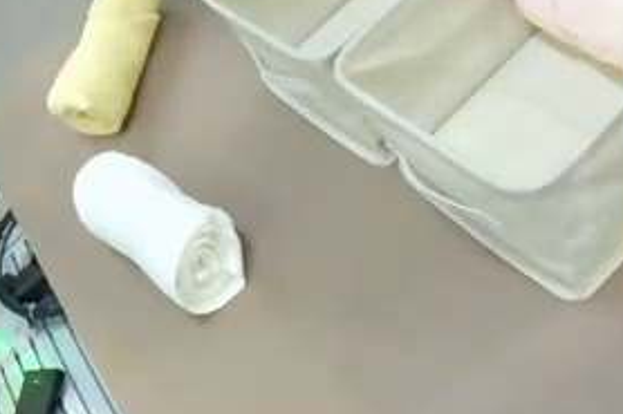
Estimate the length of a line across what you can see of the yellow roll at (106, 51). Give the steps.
True size ≈ 8.1 cm
Endpoints: (82, 39), (142, 68)
Size in the image = √((142 − 82)² + (68 − 39)²) = 67 px
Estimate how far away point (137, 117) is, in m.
0.94
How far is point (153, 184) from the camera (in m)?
0.75
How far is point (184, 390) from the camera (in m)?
0.71
